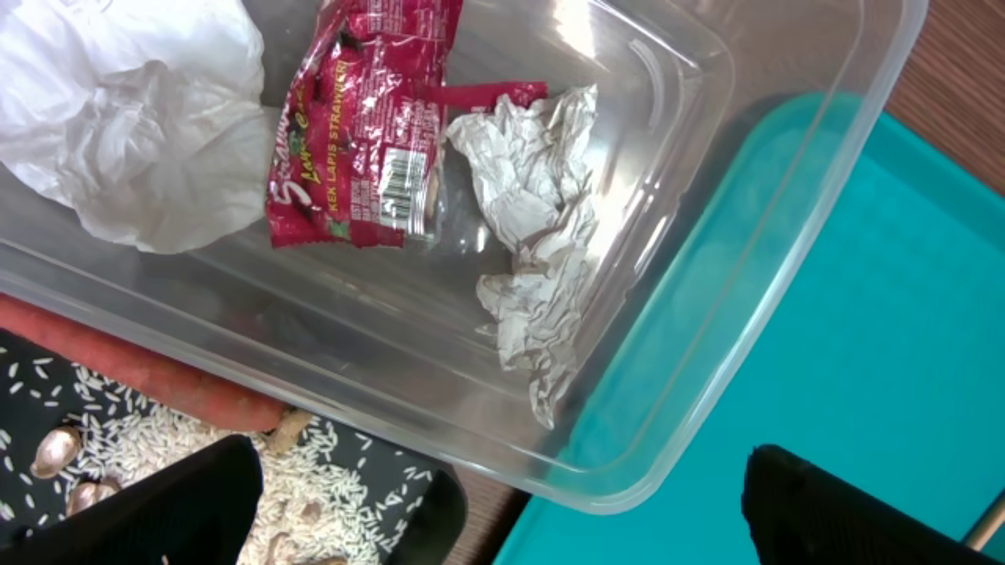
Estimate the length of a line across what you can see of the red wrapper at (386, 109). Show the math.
Actual size ≈ 10.3 cm
Opposite edges: (272, 238), (454, 34)
Size in the image = √((454 - 272)² + (238 - 34)²) = 273 px
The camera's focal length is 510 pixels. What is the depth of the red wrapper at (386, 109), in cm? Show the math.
Depth = focal length × actual size / size in the image = 510 × 10.3 / 273 = 19.2 cm
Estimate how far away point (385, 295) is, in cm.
23.2
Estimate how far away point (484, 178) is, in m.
0.205
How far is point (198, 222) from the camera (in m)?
0.165
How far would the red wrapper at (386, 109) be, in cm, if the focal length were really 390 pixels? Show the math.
Depth = focal length × actual size / size in the image = 390 × 10.3 / 273 = 14.7 cm
